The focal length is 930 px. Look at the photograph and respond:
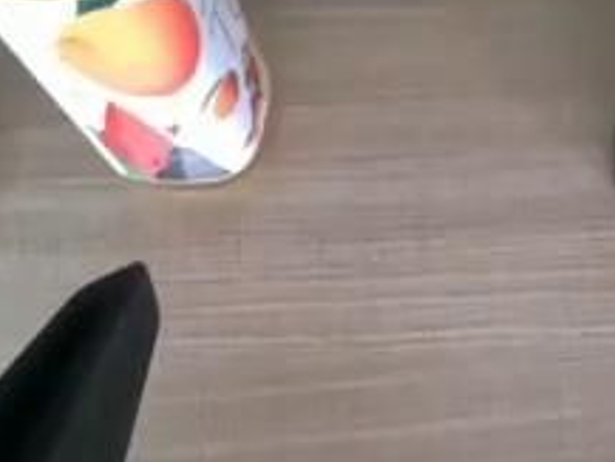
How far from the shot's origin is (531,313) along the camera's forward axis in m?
0.321

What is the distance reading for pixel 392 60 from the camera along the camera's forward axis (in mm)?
375

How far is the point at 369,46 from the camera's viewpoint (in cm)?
37.9

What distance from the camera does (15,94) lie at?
1.306 ft

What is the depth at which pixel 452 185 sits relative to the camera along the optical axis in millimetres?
348

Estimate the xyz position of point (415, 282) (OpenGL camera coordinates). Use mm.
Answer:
(40, -19, -335)

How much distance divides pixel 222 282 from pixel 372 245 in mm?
57

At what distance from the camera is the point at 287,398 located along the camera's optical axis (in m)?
0.326

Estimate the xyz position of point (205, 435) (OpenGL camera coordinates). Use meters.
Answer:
(-0.035, -0.072, -0.326)

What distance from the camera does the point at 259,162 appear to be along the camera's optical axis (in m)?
0.367

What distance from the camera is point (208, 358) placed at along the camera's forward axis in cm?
33.7

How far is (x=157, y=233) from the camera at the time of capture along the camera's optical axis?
1.188ft

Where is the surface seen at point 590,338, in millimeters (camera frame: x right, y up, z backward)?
(100, -38, -314)
